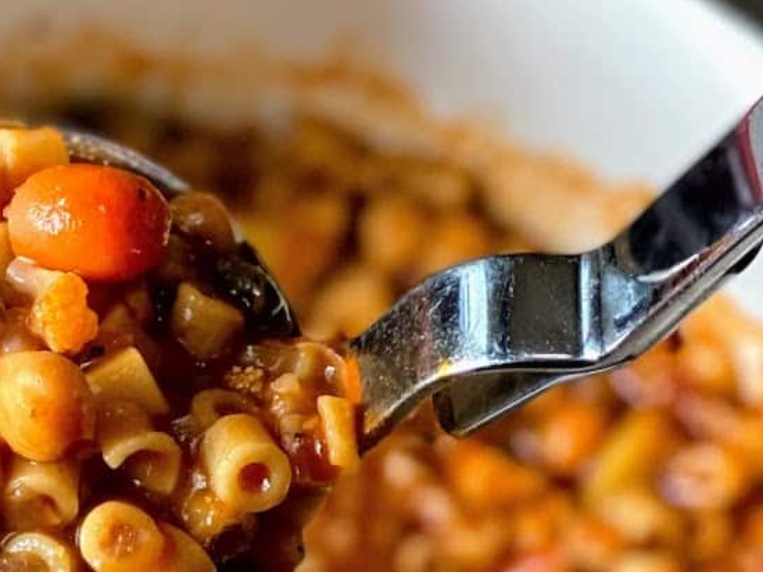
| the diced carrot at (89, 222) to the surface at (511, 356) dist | 2 in |
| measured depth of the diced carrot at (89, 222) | 12 in |
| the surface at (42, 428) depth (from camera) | 12 in |
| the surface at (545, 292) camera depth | 12 in |
